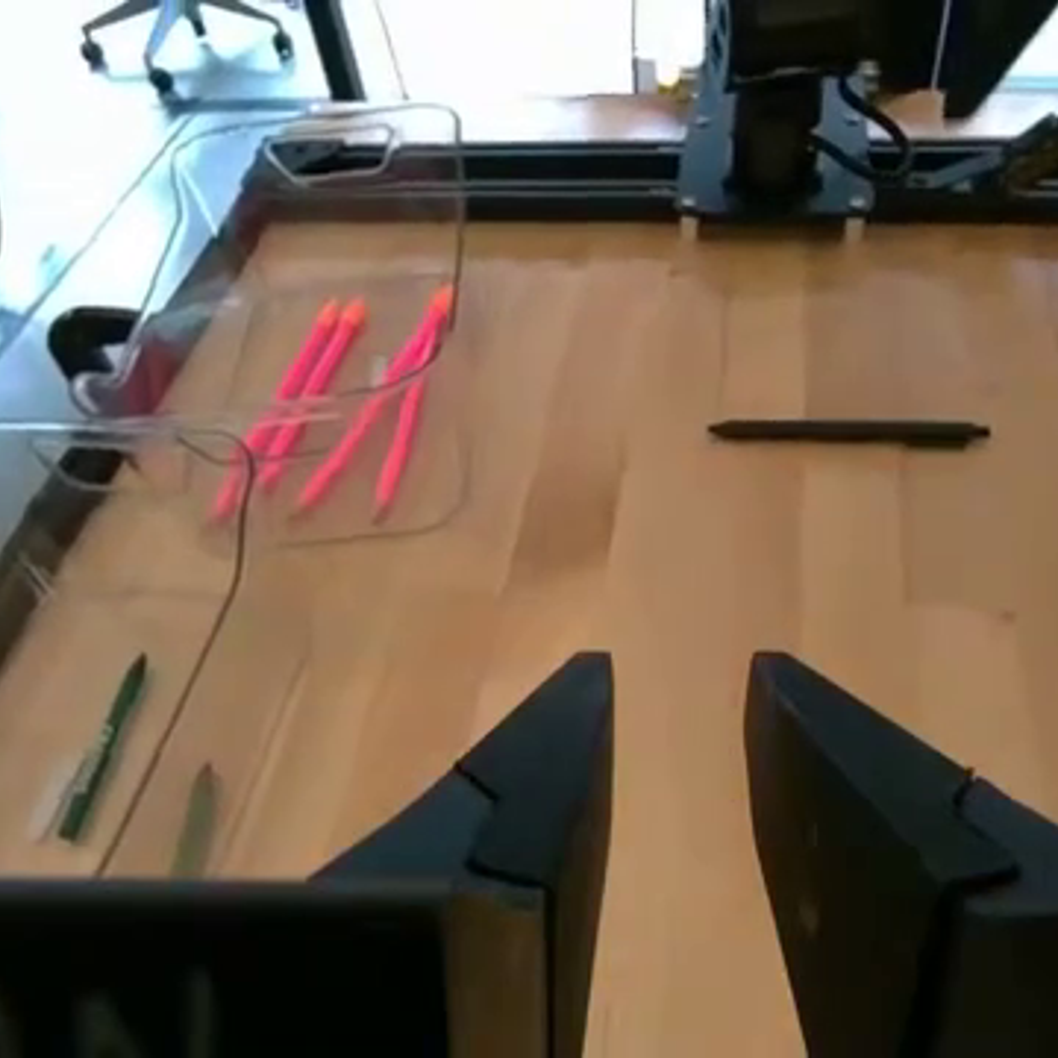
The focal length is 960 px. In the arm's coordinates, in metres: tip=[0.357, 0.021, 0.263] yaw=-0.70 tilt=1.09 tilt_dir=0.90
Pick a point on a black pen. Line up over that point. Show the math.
Black pen: pixel (839, 430)
Where the gripper would land: below the picture
Gap right in the picture ≈ 0.099 m
Gap up in the picture ≈ 0.323 m
Picture right, in the arm's axes = (cos(yaw), sin(yaw)) = (cos(-0.70), sin(-0.70)) = (0.765, -0.644)
Picture up, in the arm's axes = (-sin(yaw), cos(yaw)) = (0.644, 0.765)
Move = gap right × picture right + gap up × picture up = 0.099 × (0.765, -0.644) + 0.323 × (0.644, 0.765) = (0.284, 0.183) m
Target = tip + move = (0.357, 0.021) + (0.284, 0.183) = (0.641, 0.204) m
Distance to move = √(0.284² + 0.183²) = 0.338 m
Lined up before moving (within 0.02 m)? 0.338 ≥ 0.02, so no
